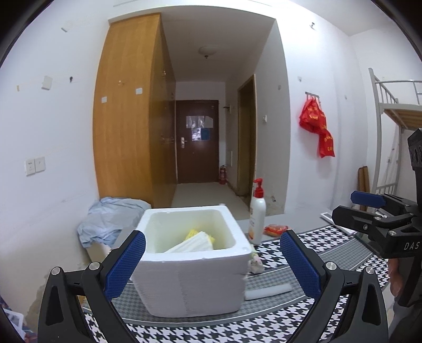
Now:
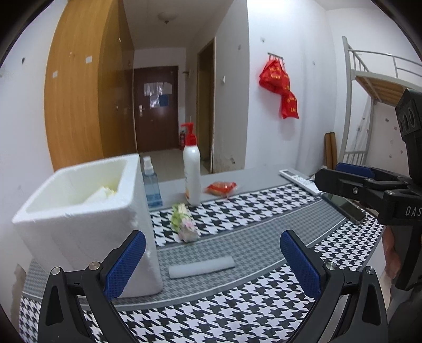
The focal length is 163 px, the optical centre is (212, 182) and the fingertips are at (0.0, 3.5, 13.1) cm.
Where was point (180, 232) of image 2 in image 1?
[250, 266]
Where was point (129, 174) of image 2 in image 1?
[233, 226]
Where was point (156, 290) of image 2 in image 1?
[236, 309]
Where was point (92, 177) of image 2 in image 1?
[184, 220]
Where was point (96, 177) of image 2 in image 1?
[188, 220]
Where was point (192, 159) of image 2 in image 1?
[259, 208]
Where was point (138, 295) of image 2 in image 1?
[220, 313]
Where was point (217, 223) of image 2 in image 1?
[275, 259]
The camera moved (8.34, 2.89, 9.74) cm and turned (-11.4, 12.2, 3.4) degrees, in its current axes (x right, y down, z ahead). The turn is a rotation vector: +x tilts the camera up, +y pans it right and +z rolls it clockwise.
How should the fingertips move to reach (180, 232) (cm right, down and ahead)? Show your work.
Same point in image 1: (250, 266)
Lens distortion: too large to triangulate
Estimated depth: about 29.2 cm
Right of the camera: about -6.0 cm
Down from the camera: about 9.4 cm
Offset = (right, down, depth) - fingertips = (-6.0, 9.4, 29.2) - (0.0, 3.5, 13.1) = (-6.0, 5.9, 16.1) cm
Is that point where the fingertips would close? no
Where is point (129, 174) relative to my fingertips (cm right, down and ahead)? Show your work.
Same point in image 1: (233, 226)
Lens distortion: too large to triangulate
Estimated depth: about 18.0 cm
Right of the camera: about -10.1 cm
Down from the camera: about -1.0 cm
Offset = (right, down, depth) - fingertips = (-10.1, -1.0, 18.0) - (0.0, 3.5, 13.1) = (-10.1, -4.5, 4.9) cm
Is that point where the fingertips would close? no
